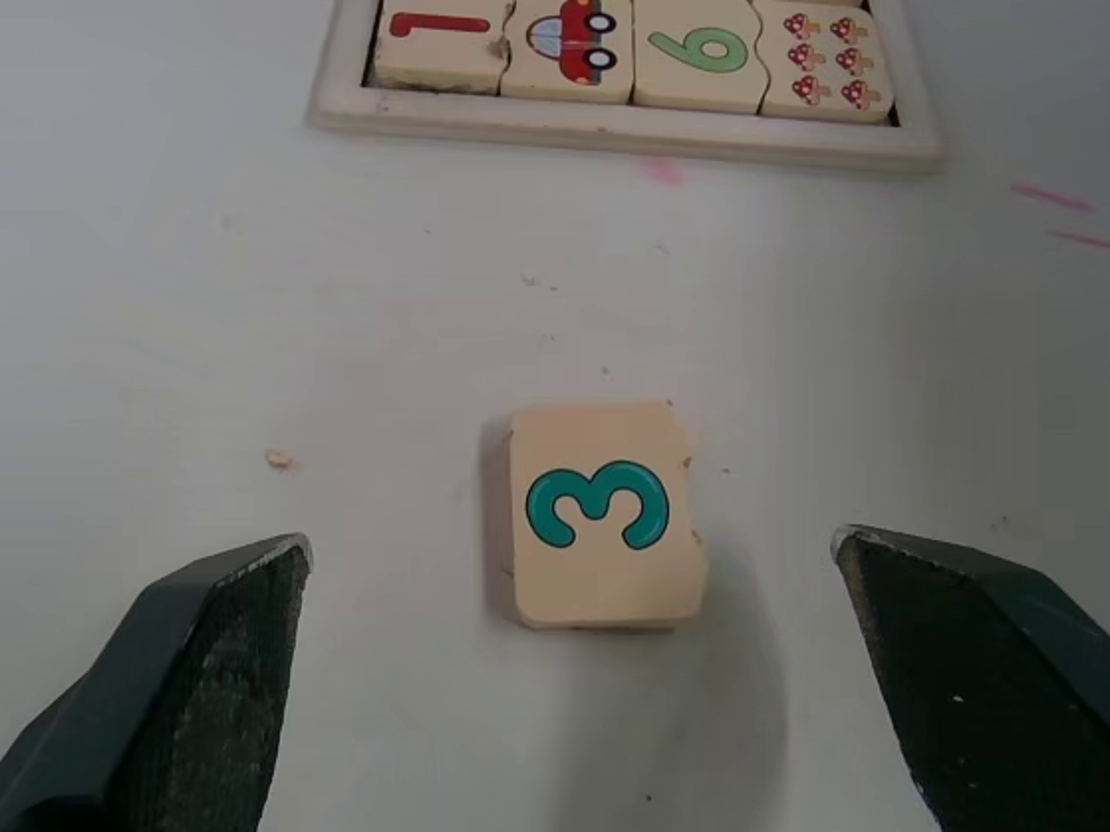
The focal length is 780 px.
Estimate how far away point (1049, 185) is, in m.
0.157
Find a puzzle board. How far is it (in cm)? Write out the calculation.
Pixel: (813, 84)
Edges: (316, 86), (924, 86)
Size in pixels = 924 - 316 = 608 px
Actual size ~ 13.0 cm
Distance = focal length * actual size / size in pixels = 780 * 13.0 / 608 = 16.7 cm
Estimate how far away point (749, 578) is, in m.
0.114
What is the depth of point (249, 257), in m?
0.138
